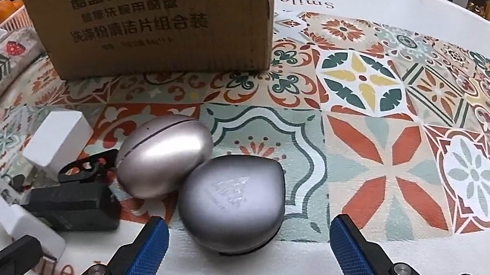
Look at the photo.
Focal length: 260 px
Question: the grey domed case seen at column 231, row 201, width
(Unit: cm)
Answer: About 5.1 cm across.

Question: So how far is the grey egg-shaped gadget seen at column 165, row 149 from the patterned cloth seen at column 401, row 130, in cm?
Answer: Approximately 17.0 cm.

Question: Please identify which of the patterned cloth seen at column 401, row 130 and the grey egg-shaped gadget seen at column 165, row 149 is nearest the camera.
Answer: The grey egg-shaped gadget is closer.

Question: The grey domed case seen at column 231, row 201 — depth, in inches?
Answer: Roughly 4.6 in.

